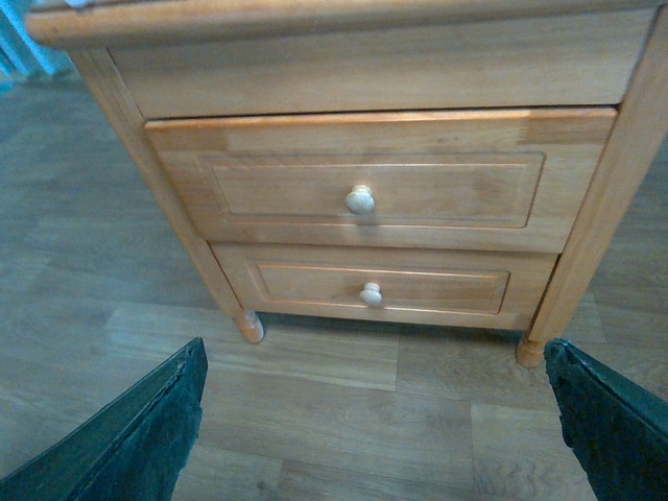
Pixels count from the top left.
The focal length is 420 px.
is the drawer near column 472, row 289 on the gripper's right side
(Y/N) Y
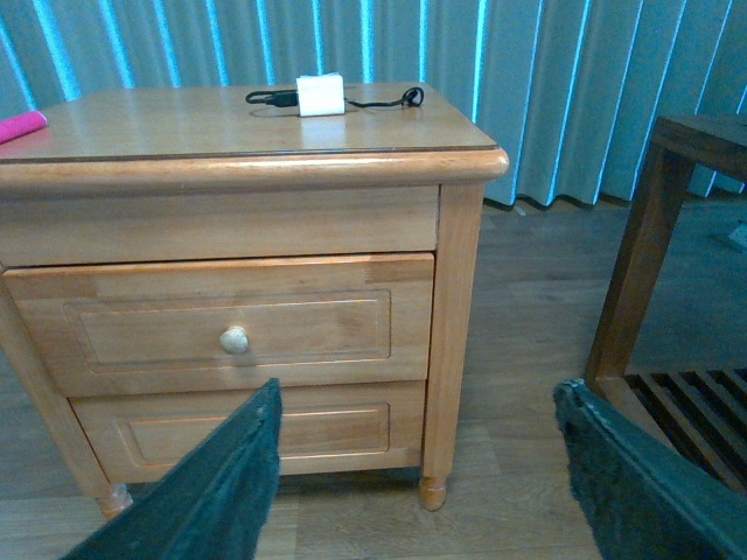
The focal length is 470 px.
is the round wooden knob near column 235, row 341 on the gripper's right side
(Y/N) N
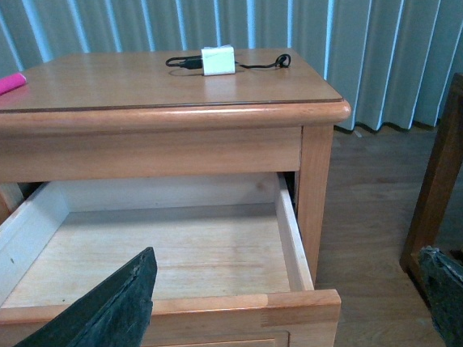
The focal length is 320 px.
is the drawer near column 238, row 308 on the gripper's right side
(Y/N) N
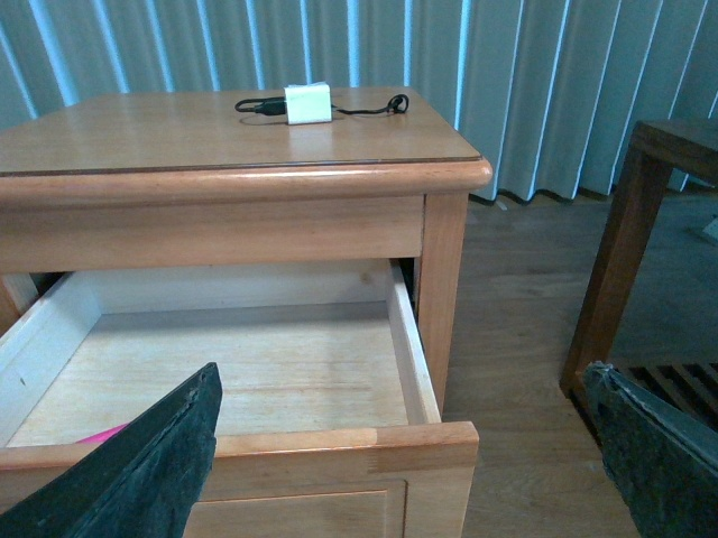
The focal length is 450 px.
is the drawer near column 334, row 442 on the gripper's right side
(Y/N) N
